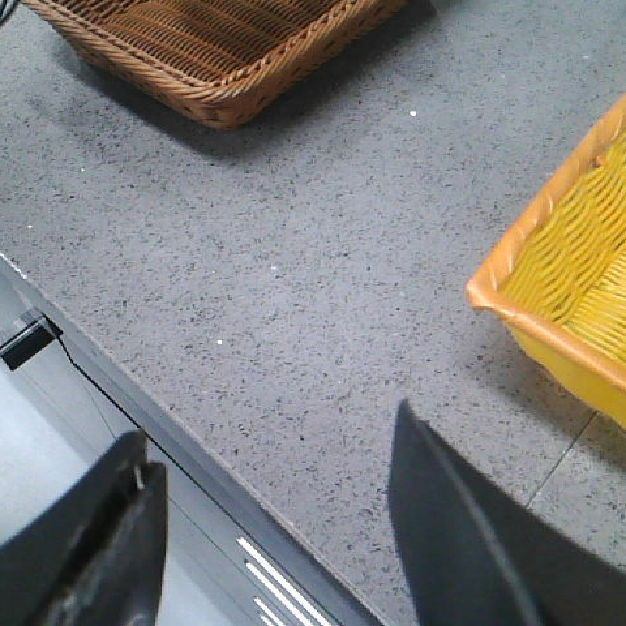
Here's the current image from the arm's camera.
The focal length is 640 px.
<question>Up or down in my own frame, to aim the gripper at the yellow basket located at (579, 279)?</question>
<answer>down</answer>
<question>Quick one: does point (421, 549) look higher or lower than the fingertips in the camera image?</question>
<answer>lower</answer>
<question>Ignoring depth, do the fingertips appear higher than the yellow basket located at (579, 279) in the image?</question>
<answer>no</answer>
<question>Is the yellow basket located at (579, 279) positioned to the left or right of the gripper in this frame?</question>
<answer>right</answer>
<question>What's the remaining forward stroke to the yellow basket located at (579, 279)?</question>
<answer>0.238 m</answer>
